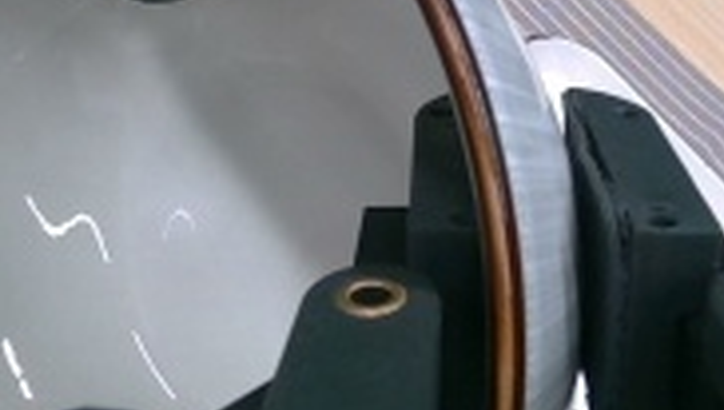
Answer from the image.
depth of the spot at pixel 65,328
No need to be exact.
~0.15 m
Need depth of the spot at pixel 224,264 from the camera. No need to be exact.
~0.15 m
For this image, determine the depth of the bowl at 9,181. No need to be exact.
~0.14 m
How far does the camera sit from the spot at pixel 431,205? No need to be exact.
~0.07 m
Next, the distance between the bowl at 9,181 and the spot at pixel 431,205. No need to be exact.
~0.09 m
